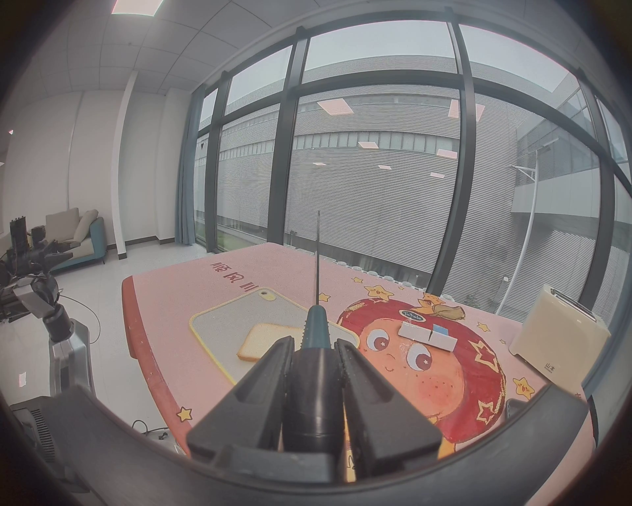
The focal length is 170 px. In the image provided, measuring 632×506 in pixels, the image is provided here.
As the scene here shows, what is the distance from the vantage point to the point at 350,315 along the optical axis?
0.355m

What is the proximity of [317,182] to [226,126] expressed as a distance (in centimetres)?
184.6

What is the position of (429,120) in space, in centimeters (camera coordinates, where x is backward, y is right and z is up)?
(-85.5, 79.0, 91.0)

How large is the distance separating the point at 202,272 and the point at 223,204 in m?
2.196

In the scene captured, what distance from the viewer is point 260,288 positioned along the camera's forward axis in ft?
1.339

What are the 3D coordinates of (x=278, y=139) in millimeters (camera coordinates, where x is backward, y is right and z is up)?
(-1390, -333, 1044)

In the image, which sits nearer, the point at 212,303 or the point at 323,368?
the point at 323,368

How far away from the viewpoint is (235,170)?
198.4 centimetres

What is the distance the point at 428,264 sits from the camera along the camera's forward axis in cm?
107.4

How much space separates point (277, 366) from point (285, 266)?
507 millimetres

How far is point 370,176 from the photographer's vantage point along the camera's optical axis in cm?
118.3

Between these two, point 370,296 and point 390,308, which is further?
point 370,296

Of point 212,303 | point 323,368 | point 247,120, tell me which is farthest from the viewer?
point 247,120

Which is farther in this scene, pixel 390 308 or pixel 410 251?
pixel 410 251

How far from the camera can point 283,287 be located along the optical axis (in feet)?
1.419

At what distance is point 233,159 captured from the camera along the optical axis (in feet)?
6.461

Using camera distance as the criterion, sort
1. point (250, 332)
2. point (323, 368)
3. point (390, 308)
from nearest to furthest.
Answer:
1. point (323, 368)
2. point (250, 332)
3. point (390, 308)

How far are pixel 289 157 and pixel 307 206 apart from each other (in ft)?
1.695

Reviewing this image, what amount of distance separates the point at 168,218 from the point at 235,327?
3.419 metres

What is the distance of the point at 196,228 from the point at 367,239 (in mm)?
2991

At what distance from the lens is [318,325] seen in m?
0.080

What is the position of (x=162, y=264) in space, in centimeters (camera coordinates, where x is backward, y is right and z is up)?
(-185.5, -206.4, -16.3)

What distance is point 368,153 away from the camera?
1.150 meters
